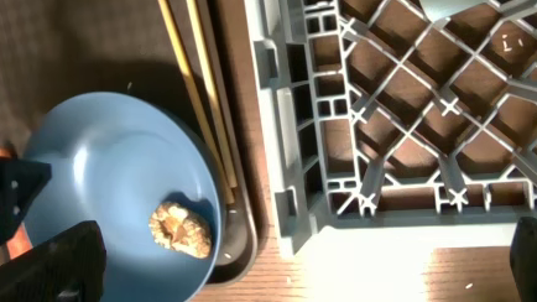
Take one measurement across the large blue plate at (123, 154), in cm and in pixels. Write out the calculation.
True span: about 19.9 cm
Edges: (45, 120), (205, 280)
Apparent span = sqrt((205 - 45)^2 + (280 - 120)^2) = 226 px
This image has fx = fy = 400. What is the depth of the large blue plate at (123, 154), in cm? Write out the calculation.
Depth = focal length * true span / apparent span = 400 * 19.9 / 226 = 35.2 cm
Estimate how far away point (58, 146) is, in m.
0.37
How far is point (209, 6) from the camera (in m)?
0.35
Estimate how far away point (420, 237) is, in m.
0.31
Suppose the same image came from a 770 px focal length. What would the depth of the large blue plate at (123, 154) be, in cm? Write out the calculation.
Depth = focal length * true span / apparent span = 770 * 19.9 / 226 = 67.8 cm
